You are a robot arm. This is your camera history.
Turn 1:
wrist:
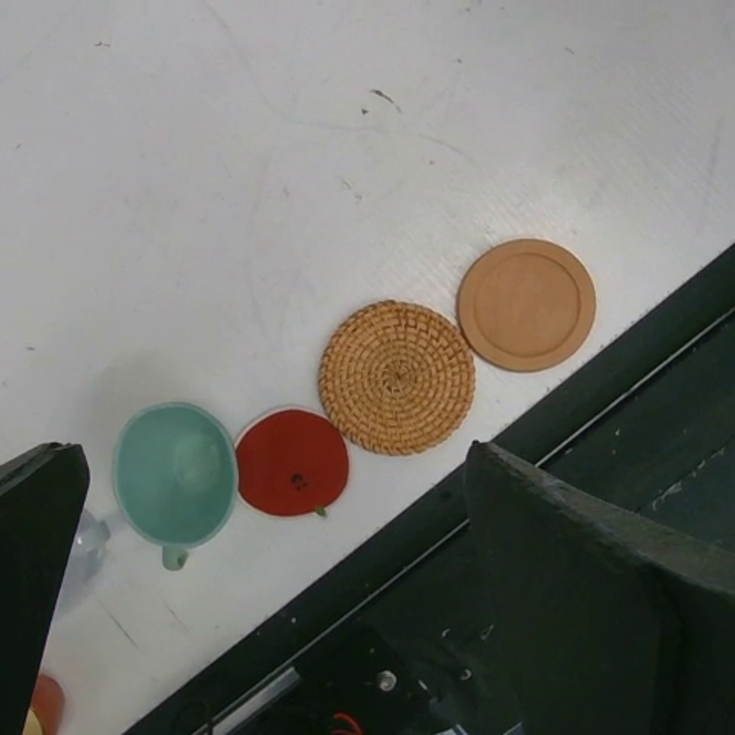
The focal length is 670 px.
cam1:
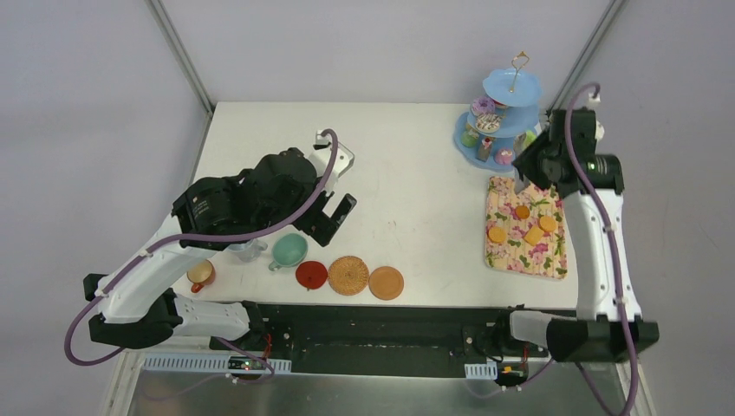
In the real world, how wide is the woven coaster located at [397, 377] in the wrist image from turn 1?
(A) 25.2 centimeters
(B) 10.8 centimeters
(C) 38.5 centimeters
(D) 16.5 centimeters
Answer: B
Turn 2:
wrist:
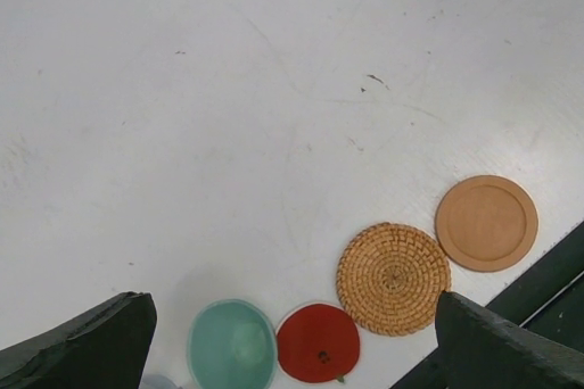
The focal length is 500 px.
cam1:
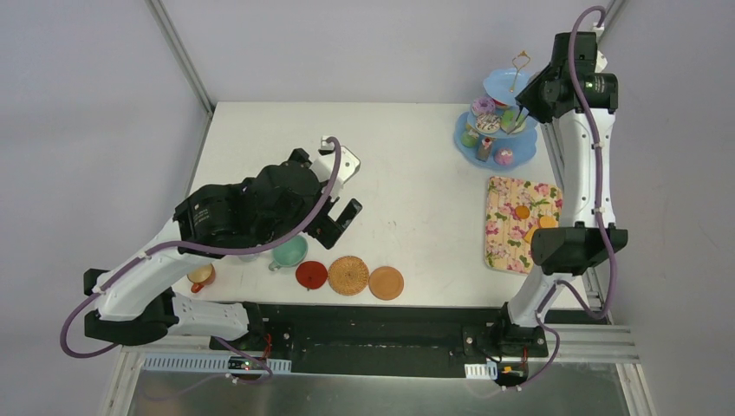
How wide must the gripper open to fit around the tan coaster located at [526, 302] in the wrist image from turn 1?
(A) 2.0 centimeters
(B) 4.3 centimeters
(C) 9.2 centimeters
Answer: C
